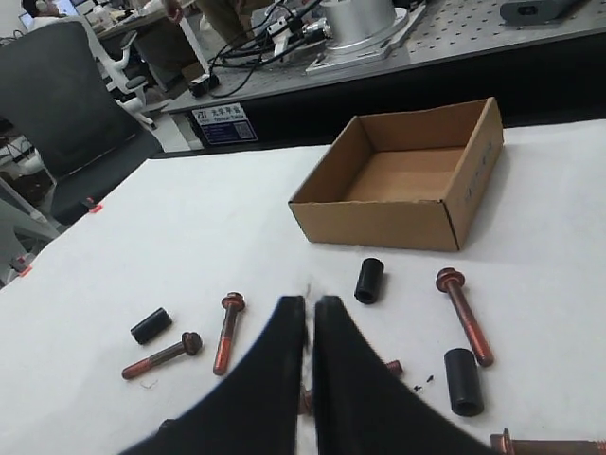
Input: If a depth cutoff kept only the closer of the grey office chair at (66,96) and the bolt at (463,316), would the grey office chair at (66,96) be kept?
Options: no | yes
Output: no
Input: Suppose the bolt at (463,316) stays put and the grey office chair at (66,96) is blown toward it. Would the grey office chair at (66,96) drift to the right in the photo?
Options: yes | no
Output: yes
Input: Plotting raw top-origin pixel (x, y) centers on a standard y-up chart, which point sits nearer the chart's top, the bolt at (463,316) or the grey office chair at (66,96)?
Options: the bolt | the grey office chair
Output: the bolt
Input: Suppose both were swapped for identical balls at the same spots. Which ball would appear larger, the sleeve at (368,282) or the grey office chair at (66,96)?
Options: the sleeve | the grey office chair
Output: the sleeve
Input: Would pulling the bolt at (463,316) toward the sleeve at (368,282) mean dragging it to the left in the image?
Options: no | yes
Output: yes
